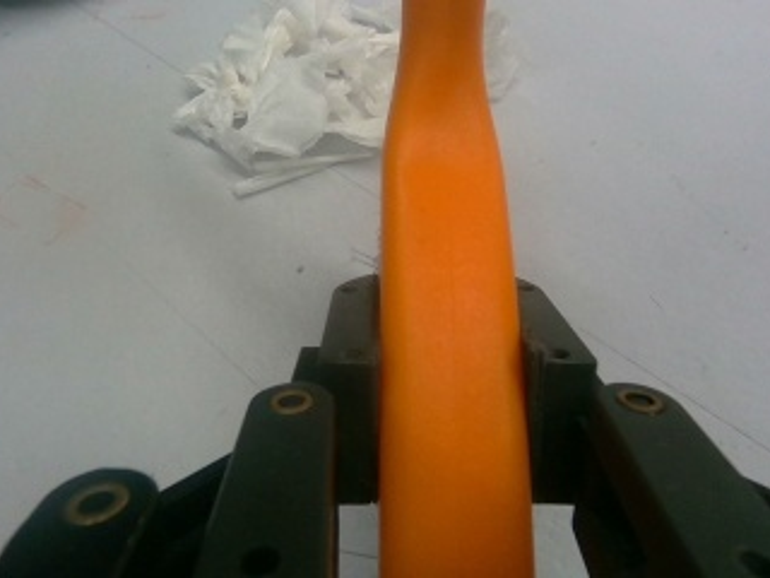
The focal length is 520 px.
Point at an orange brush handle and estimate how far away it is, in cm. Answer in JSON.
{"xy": [455, 499], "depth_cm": 7.3}
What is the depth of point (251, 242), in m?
0.218
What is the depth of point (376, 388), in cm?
8.0
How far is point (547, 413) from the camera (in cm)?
7.7
